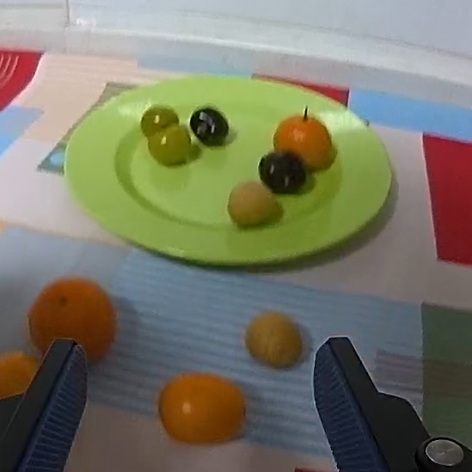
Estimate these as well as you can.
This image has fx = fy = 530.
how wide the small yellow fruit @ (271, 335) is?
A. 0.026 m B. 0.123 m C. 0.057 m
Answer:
A
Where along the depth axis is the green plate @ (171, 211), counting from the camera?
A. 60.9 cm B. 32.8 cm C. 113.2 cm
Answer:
B
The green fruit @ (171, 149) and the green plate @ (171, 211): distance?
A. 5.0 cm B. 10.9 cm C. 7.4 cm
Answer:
A
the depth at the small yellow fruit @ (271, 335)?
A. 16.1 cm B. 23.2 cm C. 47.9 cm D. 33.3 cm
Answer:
B
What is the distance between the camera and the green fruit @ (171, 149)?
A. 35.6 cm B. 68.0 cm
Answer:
A
